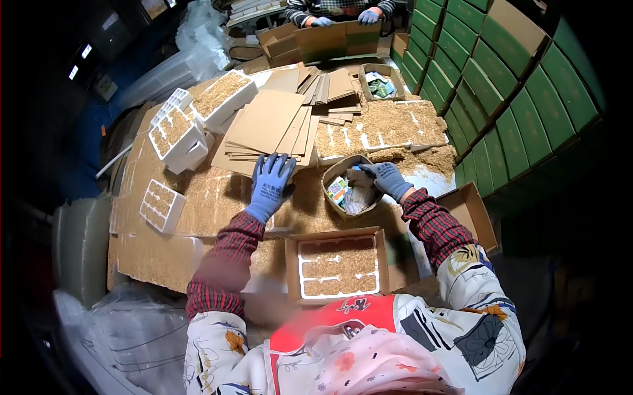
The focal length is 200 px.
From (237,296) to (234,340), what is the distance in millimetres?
96

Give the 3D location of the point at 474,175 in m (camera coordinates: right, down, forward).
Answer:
(0.558, -0.075, 0.526)

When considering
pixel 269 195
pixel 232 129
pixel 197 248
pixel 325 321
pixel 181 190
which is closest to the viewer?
pixel 325 321

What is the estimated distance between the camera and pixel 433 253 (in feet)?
1.239

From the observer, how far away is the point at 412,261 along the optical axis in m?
0.631

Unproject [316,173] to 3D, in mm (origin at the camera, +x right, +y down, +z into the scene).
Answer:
(17, -90, 765)

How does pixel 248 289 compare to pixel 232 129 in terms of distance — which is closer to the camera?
pixel 232 129

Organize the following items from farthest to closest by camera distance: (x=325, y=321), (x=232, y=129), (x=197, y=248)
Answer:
1. (x=197, y=248)
2. (x=232, y=129)
3. (x=325, y=321)

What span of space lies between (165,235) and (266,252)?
0.501 metres

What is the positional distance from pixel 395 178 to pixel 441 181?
36.5cm

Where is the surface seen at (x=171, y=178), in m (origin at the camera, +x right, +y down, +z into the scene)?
(-0.680, -0.093, 0.805)

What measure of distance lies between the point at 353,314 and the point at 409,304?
0.095 meters

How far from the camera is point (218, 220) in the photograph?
0.707 m

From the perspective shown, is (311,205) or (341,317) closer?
(341,317)

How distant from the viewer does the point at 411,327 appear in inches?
8.22

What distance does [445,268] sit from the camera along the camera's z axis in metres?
0.309

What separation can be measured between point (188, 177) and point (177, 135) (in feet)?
0.768

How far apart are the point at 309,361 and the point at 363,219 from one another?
546 mm

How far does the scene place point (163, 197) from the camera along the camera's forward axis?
695mm

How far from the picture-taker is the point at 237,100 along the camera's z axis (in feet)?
2.092

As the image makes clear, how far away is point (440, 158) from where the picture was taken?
0.685 metres

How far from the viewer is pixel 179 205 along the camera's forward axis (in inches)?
29.56

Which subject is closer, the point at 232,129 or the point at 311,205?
the point at 232,129
